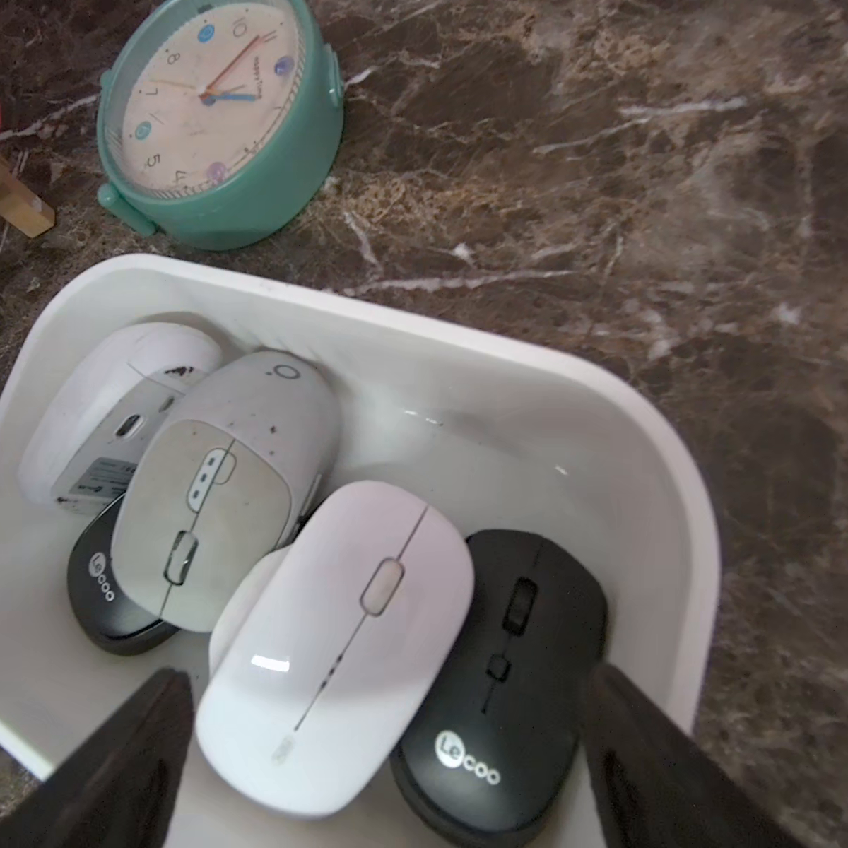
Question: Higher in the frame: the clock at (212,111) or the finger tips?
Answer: the clock at (212,111)

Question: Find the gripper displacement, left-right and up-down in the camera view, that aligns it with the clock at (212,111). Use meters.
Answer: left: 0.083 m, up: 0.112 m

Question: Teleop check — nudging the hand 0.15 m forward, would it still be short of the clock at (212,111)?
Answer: yes

